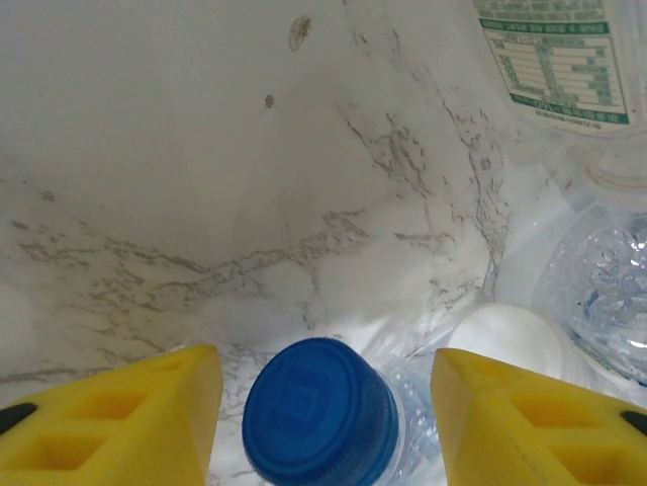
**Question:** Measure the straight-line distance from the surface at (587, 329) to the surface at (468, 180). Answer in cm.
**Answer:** 9.7 centimeters.

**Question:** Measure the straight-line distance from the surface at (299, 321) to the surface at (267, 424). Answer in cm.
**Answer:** 3.6 centimeters.

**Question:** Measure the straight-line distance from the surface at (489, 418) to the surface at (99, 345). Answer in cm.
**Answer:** 8.0 centimeters.

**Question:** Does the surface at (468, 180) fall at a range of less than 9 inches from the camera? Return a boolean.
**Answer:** True

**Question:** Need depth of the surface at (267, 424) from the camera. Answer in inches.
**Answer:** 3.2 inches.

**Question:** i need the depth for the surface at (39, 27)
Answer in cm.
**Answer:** 6.3 centimeters.

